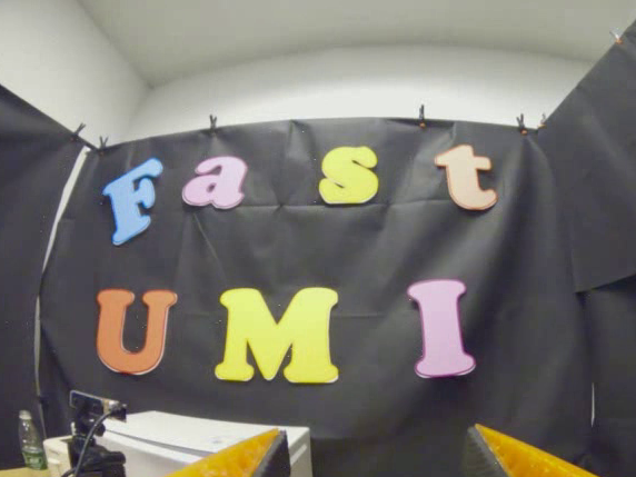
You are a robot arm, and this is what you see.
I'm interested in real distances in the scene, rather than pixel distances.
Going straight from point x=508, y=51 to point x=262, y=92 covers 171.4 centimeters.
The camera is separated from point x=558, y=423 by 72.0 centimeters.
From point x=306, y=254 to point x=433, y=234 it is 39.6 centimeters.
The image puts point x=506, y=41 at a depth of 193.3 centimeters.
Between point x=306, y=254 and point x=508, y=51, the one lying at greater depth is point x=508, y=51.
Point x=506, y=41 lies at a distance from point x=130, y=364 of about 296.1 centimeters.
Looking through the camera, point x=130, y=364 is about 98.1 centimeters away.
